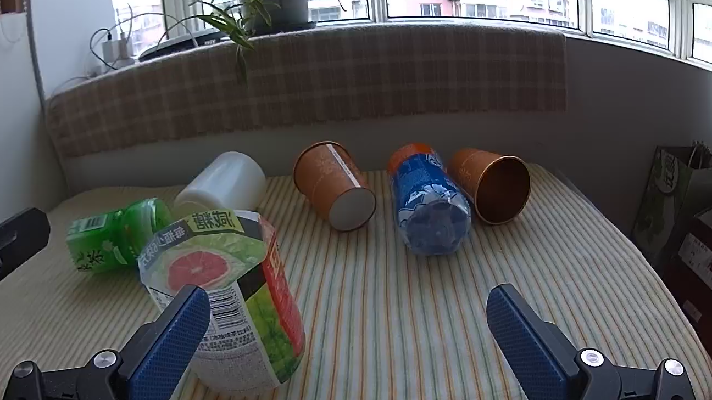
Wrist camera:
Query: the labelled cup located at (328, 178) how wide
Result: My estimate is 5.8 cm.
